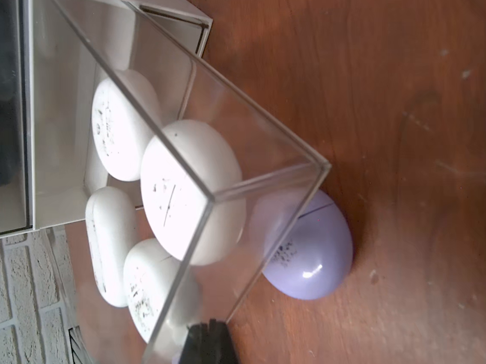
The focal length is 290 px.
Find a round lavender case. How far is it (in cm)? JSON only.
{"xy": [310, 263], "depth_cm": 11.5}
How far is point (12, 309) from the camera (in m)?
0.602
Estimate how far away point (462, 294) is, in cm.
9.4
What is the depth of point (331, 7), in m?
0.116
